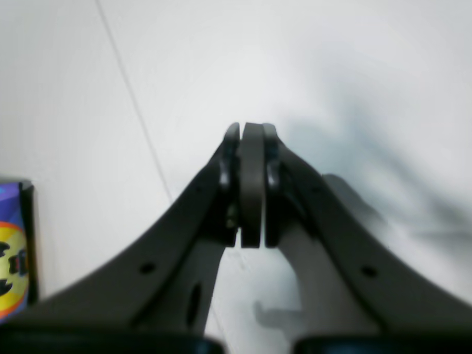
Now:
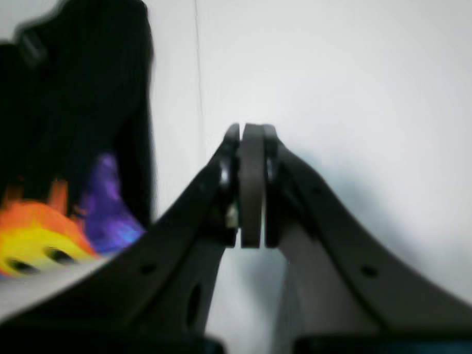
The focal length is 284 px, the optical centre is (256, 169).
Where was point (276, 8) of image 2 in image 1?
[205, 33]
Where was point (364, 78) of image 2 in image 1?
[315, 83]
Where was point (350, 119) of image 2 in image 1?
[313, 130]
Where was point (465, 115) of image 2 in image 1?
[429, 91]
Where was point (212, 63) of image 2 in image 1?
[162, 112]
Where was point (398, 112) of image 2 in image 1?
[360, 109]
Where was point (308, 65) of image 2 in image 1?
[255, 85]
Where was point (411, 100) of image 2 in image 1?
[369, 92]
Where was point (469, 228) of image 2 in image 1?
[463, 209]
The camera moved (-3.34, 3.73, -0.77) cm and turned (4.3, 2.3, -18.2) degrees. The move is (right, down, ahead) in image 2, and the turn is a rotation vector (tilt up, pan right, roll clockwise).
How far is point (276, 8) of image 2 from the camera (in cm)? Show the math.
Match in image 1: (205, 33)
Lens distortion: small
Without the rotation = (205, 33) rotated by (-4.3, -2.3, 18.2) degrees = (236, 47)
Disparity in x = 236 - 276 = -40 px
Pixels from centre = 236 - 256 = -20 px
Depth = (focal length × move right - pixels from centre × move ahead) / disparity = (284 × (-3.34) - (-20) × (-0.77)) / (-40) = (-948.56 - 15.4) / (-40) = -963.96 / (-40) = 24.1 cm
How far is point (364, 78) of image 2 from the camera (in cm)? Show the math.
Match in image 1: (315, 83)
Lens distortion: small
Without the rotation = (315, 83) rotated by (-4.3, -2.3, 18.2) degrees = (322, 126)
Disparity in y = 126 - 78 = 48 px
Pixels from centre = 126 - 169 = -43 px
Depth = (focal length × move down - pixels from centre × move ahead) / disparity = (284 × 3.73 - (-43) × (-0.77)) / 48 = (1059.32 - 33.11) / 48 = 1026.21 / 48 = 21.4 cm
